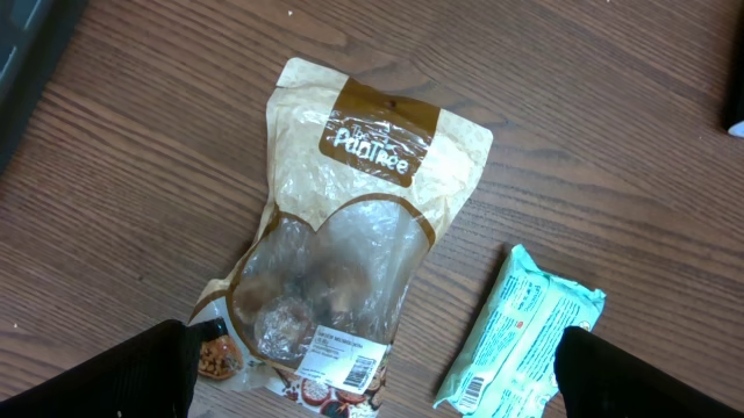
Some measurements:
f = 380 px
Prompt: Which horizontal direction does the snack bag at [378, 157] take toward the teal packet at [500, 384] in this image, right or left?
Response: Right

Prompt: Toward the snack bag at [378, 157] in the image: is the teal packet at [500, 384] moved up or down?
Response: Up

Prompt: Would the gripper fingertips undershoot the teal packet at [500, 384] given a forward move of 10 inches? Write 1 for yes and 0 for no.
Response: 0

